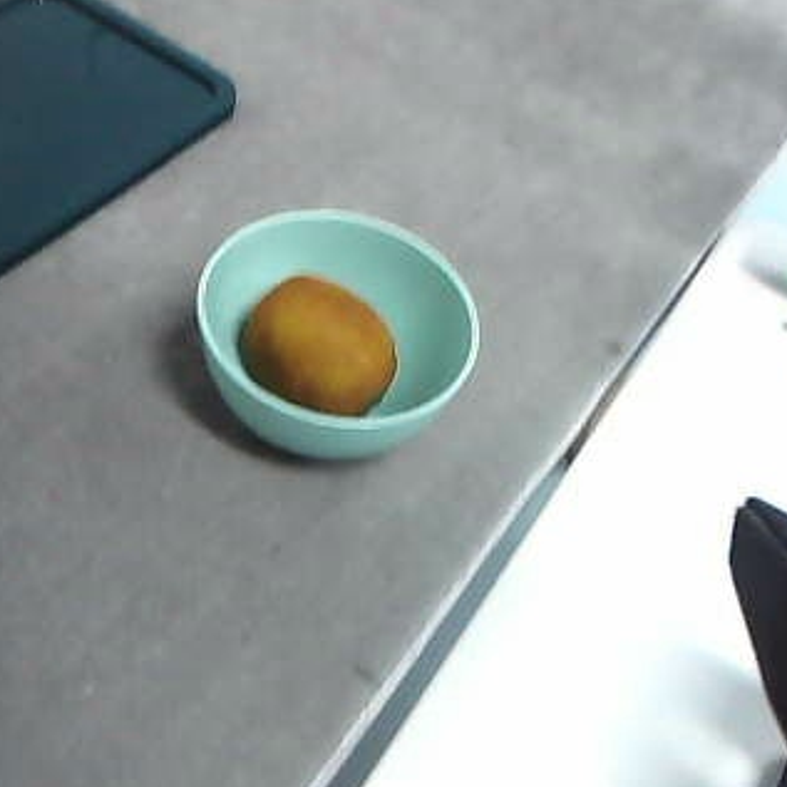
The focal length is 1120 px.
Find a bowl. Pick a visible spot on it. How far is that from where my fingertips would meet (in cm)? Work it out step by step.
Where the fingertips would meet: pixel (327, 535), depth ≈ 12.3 cm
Bowl: pixel (381, 261), depth ≈ 51.6 cm
Forward = object depth - fingertip depth = 51.6 - 12.3 = 39.3 cm
Right of the fingertips ≈ 2.7 cm
Down from the fingertips ≈ -3.1 cm
Straight-line distance = sqrt(forward^2 + right^2 + down^2) = sqrt(39.3^2 + 2.7^2 + (-3.1)^2) = 39.5 cm
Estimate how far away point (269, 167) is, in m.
0.615
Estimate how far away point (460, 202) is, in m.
0.620
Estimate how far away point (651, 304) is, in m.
0.587
